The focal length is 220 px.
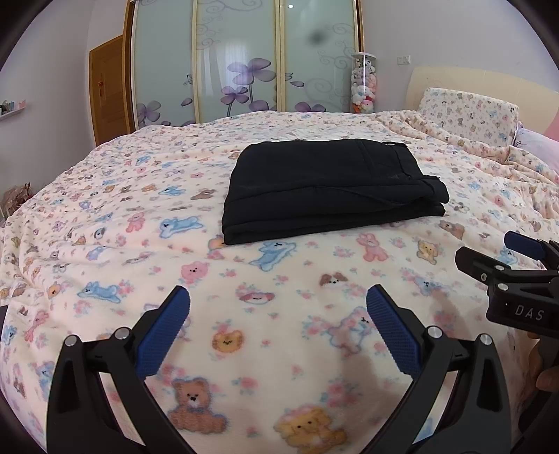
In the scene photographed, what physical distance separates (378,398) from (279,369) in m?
0.060

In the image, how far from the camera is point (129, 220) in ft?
0.770

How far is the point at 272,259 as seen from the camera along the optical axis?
0.646ft

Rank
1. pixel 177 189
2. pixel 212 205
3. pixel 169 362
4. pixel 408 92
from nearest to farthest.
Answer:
pixel 169 362
pixel 212 205
pixel 177 189
pixel 408 92

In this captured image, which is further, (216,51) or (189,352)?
(216,51)

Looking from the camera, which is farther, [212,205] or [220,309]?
[212,205]

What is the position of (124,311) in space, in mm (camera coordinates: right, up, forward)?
(-127, -69, 133)

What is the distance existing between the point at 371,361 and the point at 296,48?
2.395 m

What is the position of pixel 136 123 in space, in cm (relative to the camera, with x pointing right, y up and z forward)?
(-155.1, 114.0, 174.3)

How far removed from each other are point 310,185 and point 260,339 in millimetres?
168

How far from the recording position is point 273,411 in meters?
0.080

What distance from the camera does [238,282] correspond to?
17.3 centimetres

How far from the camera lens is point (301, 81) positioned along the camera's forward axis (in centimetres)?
179.6

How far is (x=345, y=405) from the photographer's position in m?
0.080

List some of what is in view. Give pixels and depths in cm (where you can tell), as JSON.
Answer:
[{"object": "flowered sliding wardrobe", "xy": [241, 59], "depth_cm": 159.3}, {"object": "wooden door", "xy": [108, 91]}, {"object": "teddy-bear blanket", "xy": [140, 217], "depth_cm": 24.2}, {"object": "pillow", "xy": [468, 112]}]

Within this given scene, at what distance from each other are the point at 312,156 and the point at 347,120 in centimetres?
84.9

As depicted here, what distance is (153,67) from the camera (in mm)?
1442

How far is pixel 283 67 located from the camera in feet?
5.555
